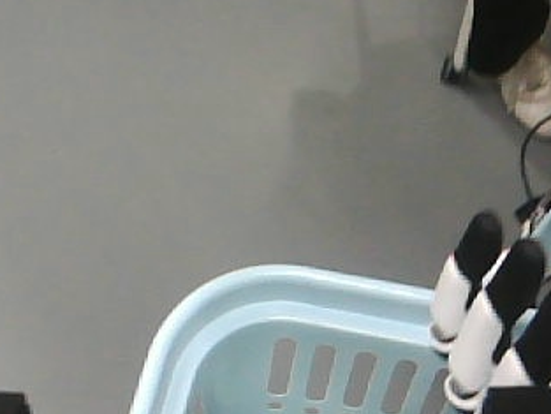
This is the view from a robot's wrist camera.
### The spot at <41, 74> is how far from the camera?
Around 164.5cm.

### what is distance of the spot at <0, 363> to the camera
Around 127.3cm.

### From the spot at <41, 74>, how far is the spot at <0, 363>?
Around 60.9cm.

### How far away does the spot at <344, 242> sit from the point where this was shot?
Around 150.9cm.

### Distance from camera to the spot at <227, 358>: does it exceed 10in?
Yes.

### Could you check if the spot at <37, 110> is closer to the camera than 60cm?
No.

